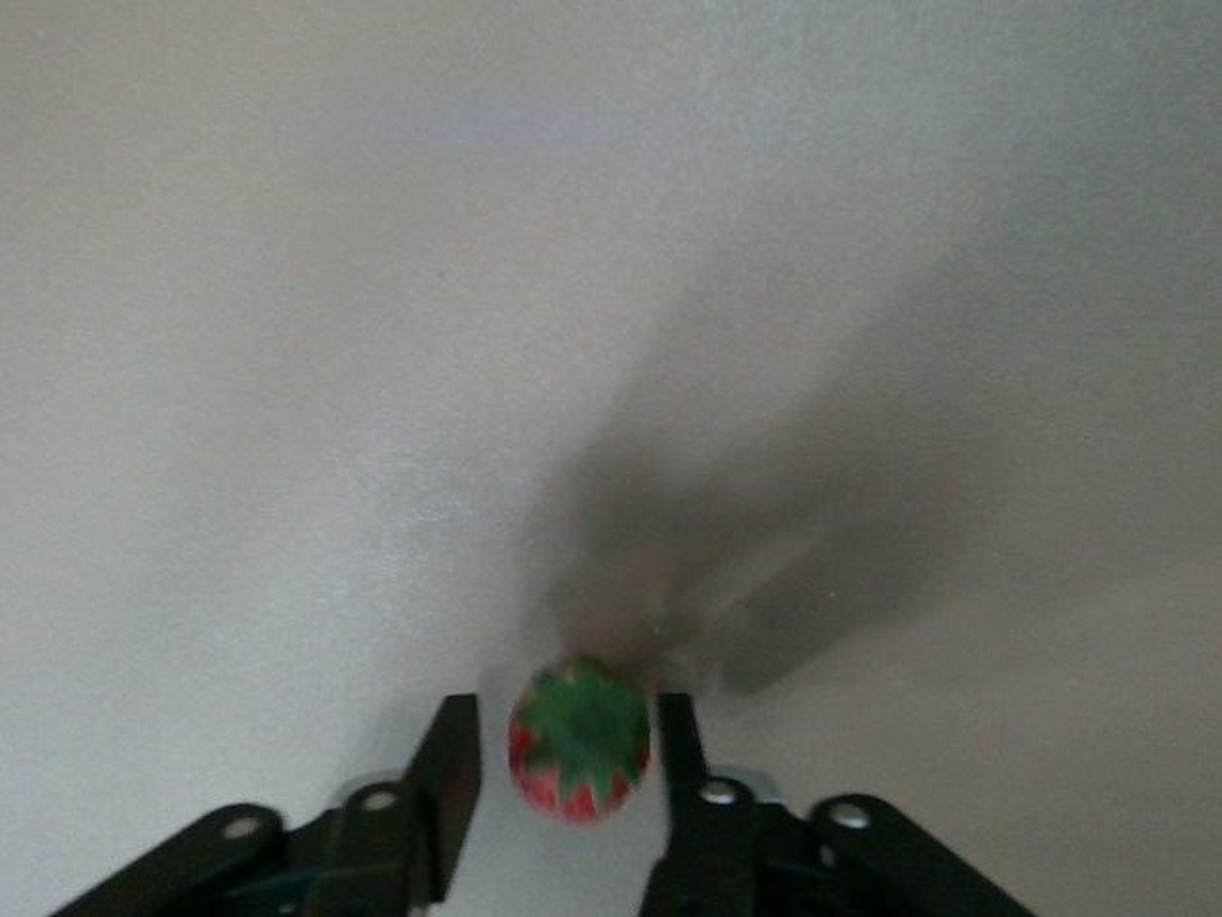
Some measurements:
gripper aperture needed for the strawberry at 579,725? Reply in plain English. The span of the strawberry at 579,725 from edge to edge is 0.029 metres.
